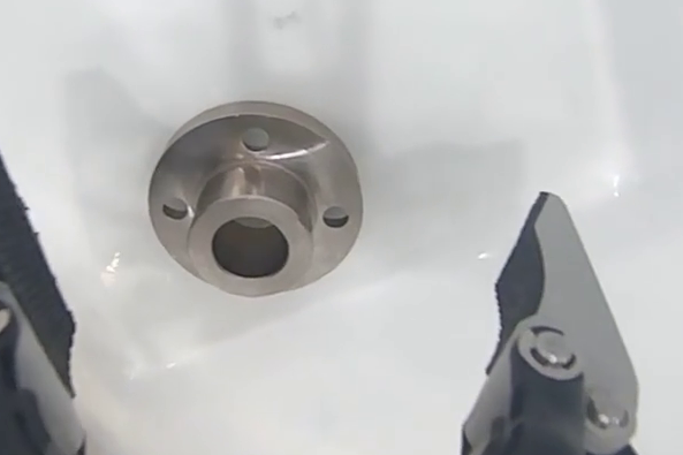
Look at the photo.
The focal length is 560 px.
the steel flanged hub seen at 257,212 breadth: 54 millimeters
the steel flanged hub seen at 257,212 camera range: 129 millimeters
